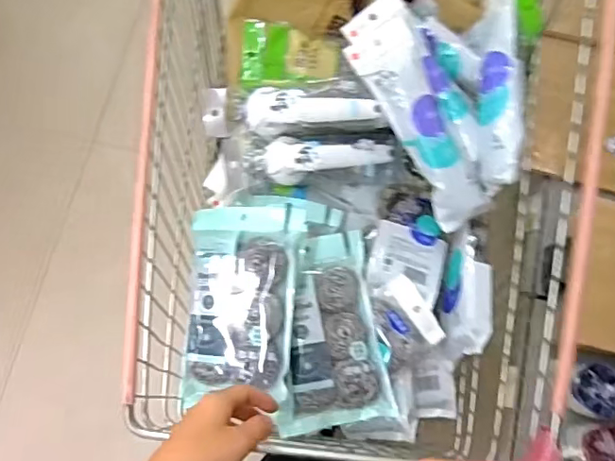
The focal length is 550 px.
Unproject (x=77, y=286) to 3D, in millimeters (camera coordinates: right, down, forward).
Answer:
(-563, 138, 1337)

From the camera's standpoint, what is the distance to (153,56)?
1.790ft

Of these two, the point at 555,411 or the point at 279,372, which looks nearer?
the point at 555,411

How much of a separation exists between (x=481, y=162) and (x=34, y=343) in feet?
3.56

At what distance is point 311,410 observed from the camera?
2.244 ft

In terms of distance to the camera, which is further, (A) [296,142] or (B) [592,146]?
(A) [296,142]

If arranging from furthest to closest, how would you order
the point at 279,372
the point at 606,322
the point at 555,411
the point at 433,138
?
the point at 606,322 → the point at 433,138 → the point at 279,372 → the point at 555,411

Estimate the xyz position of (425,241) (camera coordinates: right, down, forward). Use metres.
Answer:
(0.174, 0.016, 0.815)

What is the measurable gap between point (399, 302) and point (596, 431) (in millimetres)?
537

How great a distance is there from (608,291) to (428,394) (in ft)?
2.01

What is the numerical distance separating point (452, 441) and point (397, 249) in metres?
0.28

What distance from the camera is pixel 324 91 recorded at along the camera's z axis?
0.77 meters

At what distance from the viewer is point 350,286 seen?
2.447ft

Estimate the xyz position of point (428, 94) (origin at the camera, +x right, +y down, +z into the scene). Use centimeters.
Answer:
(16.1, -18.1, 73.4)

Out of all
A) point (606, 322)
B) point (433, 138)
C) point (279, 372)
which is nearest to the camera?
point (279, 372)

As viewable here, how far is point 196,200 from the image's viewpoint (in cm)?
75.7

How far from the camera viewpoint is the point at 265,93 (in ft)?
2.47

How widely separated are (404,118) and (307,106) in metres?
0.13

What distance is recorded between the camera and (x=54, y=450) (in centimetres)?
129.1

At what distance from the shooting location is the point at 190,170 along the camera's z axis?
2.355 ft

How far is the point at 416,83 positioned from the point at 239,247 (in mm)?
319

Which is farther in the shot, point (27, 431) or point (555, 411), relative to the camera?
point (27, 431)

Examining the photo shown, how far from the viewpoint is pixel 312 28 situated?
0.89m
